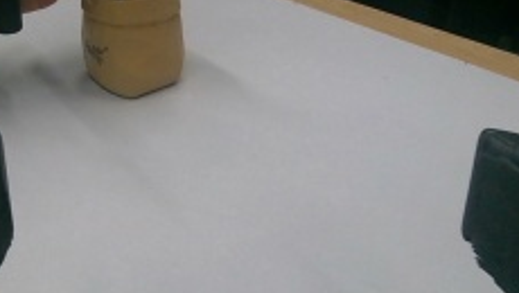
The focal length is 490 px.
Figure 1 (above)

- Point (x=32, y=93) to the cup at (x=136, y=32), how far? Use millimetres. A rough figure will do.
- Looks like 100mm.
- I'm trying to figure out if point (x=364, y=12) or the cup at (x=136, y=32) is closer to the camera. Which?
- The cup at (x=136, y=32) is the nearer one.
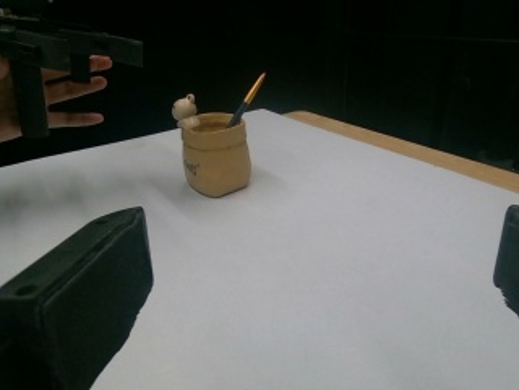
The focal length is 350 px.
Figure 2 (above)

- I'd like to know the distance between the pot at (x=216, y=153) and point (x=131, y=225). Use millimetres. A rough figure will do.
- That's roughly 308mm.
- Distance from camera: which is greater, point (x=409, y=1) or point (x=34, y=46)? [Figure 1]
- Point (x=409, y=1) is deeper.
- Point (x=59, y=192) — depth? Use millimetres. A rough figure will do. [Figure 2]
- About 445mm from the camera.
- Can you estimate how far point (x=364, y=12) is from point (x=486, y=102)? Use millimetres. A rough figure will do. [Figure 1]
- Somewhere around 247mm.
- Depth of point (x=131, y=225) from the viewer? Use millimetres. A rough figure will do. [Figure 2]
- About 81mm.
